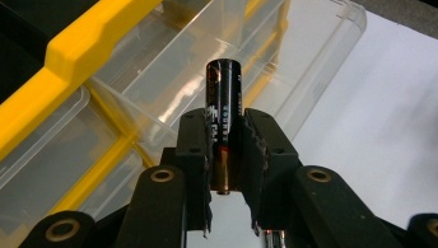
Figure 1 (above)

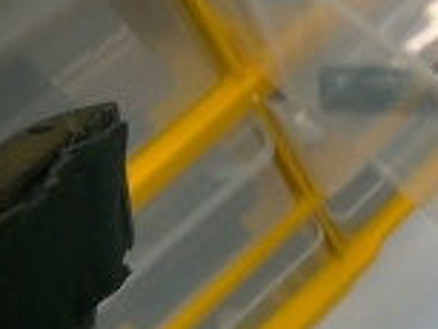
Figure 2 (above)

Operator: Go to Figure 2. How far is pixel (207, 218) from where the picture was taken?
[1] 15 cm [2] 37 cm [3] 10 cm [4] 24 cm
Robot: [4]
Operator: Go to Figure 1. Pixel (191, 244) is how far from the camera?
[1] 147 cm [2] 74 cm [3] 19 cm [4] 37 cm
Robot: [4]
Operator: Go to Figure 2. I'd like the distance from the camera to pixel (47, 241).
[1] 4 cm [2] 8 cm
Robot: [2]
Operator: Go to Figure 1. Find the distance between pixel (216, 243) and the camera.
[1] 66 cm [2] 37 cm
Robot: [2]
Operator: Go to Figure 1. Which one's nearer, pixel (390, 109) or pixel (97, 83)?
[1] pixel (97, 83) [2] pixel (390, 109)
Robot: [1]
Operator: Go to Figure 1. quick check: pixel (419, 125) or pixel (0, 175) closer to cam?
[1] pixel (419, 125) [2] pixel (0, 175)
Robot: [2]
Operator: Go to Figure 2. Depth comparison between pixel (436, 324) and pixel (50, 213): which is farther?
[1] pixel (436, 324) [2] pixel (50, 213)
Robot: [1]
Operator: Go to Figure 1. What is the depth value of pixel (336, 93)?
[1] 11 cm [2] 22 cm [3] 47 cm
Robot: [3]
